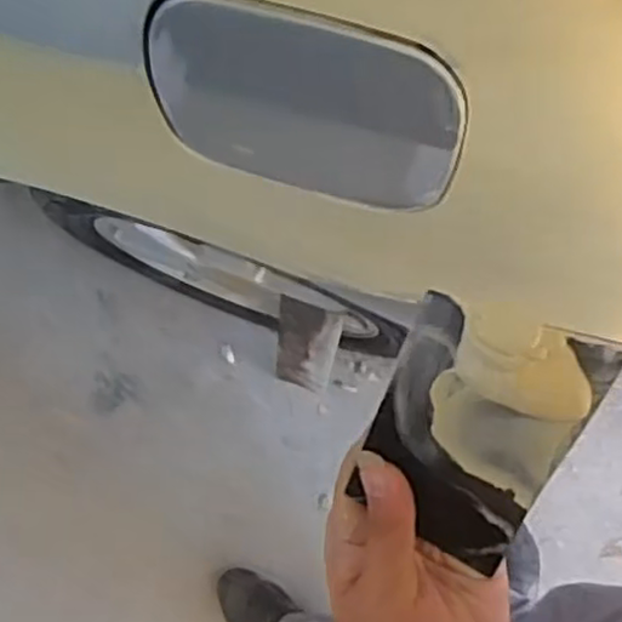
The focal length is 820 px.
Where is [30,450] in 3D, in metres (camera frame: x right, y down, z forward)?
(-0.482, 0.243, 1.395)

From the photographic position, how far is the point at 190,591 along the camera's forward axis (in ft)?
4.52

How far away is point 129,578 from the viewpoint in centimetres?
139.1

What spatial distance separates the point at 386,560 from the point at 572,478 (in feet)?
3.45

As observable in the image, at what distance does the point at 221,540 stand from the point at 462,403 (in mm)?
1127

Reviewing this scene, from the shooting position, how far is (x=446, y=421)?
319mm

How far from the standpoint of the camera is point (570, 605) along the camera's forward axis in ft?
2.90

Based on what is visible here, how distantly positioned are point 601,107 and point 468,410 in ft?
0.69

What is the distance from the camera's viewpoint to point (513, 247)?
0.57 meters

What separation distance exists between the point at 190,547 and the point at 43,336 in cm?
47.3

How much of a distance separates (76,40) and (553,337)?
1.136 ft

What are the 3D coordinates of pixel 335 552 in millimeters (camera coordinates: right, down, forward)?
(10, 107, 355)

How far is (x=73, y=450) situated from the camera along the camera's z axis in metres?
1.39

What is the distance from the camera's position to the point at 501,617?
357 millimetres

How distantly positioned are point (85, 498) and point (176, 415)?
0.718 ft

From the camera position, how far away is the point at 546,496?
1.29 m

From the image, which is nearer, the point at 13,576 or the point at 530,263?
the point at 530,263

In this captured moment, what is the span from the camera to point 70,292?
1.50 meters

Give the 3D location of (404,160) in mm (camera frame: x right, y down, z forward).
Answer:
(55, -87, 491)
